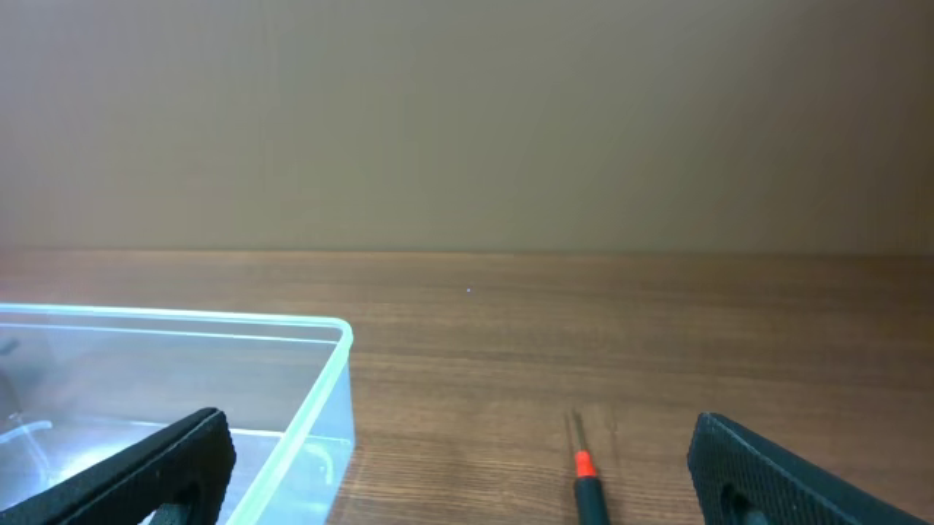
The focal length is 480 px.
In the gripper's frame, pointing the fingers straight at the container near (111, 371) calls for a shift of 27 centimetres to the left and 16 centimetres down.
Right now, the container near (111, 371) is 39 centimetres from the gripper tips.
